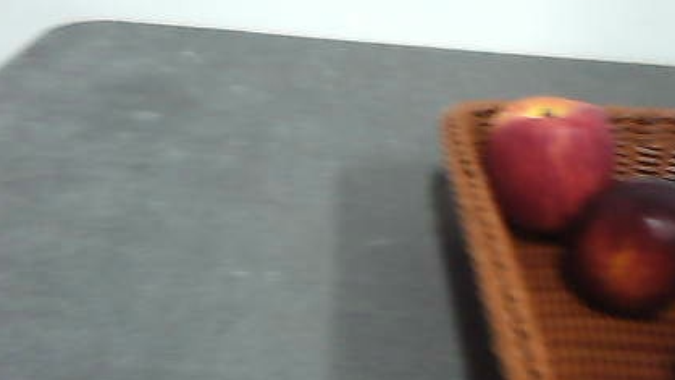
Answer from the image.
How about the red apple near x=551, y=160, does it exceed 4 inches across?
no
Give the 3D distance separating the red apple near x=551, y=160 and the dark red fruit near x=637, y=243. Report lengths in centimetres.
7 centimetres
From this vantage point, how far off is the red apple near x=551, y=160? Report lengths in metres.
0.37 metres
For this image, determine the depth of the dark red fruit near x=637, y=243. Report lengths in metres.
0.33 metres
